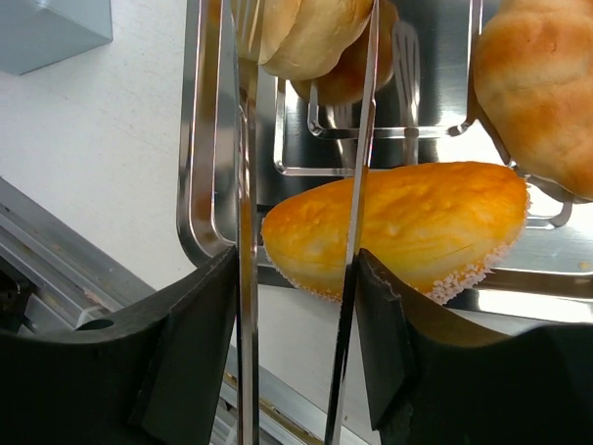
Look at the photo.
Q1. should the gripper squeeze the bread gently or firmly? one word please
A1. gently

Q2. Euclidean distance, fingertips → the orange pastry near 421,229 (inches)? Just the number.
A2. 2

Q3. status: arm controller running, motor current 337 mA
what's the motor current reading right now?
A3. 337 mA

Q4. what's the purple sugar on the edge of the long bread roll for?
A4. the sugary-looking bits are white, not purple

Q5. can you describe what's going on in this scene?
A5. a gripper with two long metal fingers is reaching over a shiny metal tray holding several bread rolls or pastries. the tray sits on a white surface, with a pale grey-blue boxy object in the top left corner and a metal rail along the lower left.

